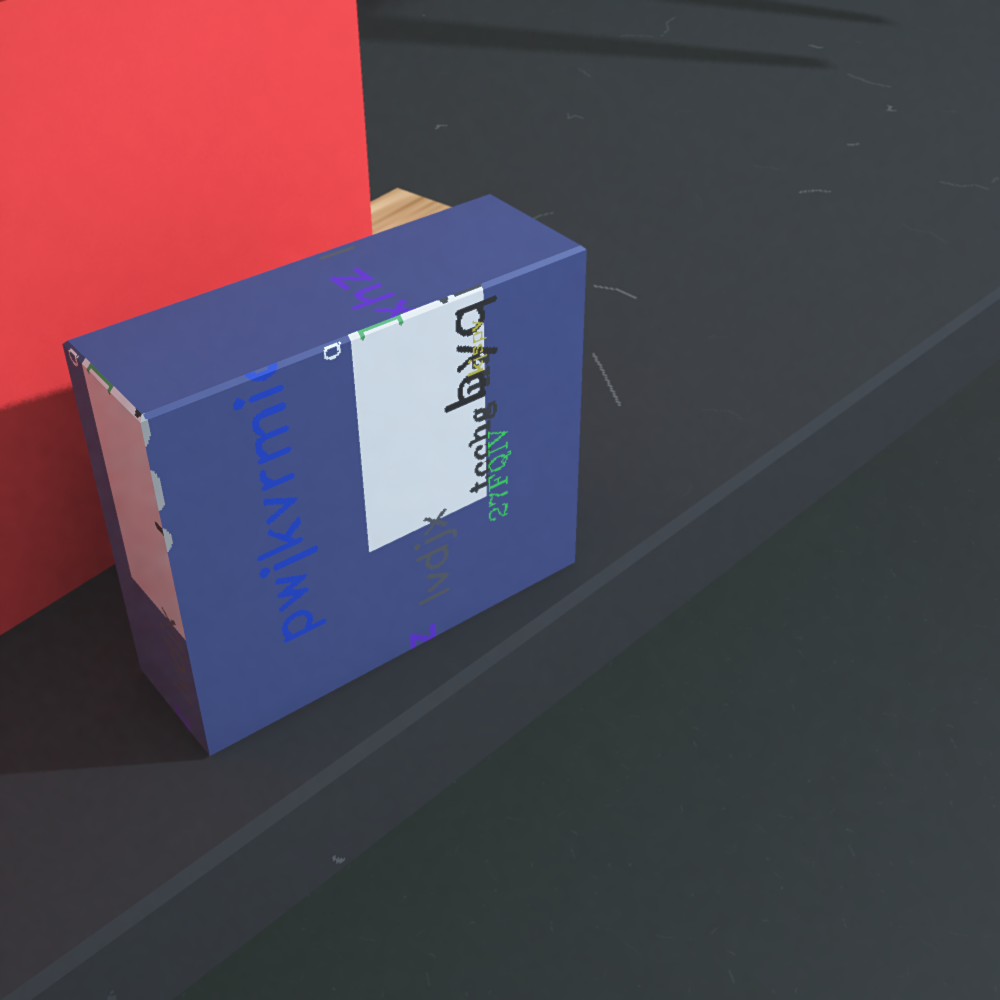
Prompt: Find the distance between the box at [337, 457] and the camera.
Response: 23.6 centimetres.

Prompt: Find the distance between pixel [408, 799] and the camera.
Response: 27.5 centimetres.

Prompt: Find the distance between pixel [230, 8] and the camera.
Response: 26.3 centimetres.

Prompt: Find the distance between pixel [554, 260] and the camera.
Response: 24.6 centimetres.

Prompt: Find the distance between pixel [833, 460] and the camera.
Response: 35.6 centimetres.

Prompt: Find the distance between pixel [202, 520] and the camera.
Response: 22.4 centimetres.

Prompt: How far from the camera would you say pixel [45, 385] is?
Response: 26.4 centimetres.

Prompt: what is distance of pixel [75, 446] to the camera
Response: 27.6 centimetres.

